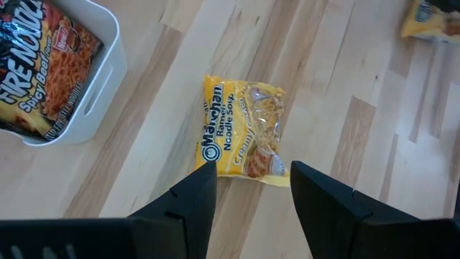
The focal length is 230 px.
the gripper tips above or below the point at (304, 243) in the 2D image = Above.
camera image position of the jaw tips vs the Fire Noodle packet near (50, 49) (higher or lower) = Lower.
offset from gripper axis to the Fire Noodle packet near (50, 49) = 176 millimetres to the left, then 54 millimetres up.
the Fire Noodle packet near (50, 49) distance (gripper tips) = 223 millimetres.
